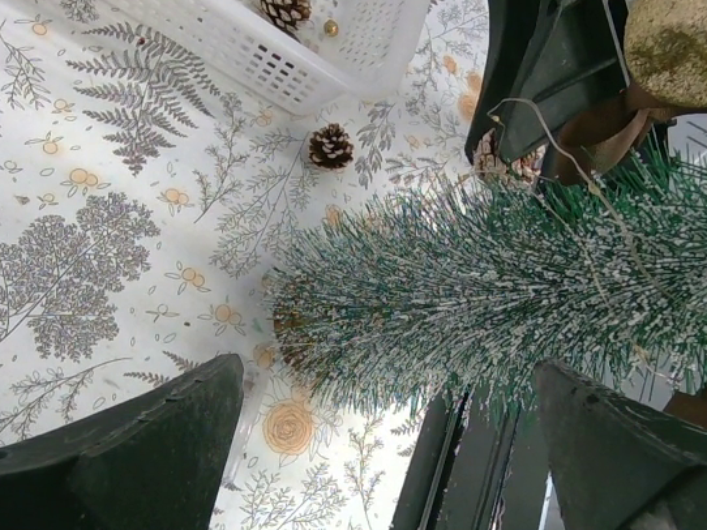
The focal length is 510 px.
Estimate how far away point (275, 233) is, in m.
0.413
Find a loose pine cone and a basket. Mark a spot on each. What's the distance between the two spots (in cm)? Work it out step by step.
Loose pine cone: pixel (331, 145), depth ≈ 42.3 cm
Basket: pixel (274, 52), depth ≈ 35.6 cm
Gap in the image plane ≈ 5.6 cm
Depth gap = 42.3 - 35.6 = 6.7 cm
Straight-line distance = √(gap in the image plane² + depth gap²) = √(5.6² + 6.7²) = 8.7 cm
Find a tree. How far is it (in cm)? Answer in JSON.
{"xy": [521, 286], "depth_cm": 18.9}
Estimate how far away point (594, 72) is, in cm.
27.3
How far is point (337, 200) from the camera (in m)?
0.453
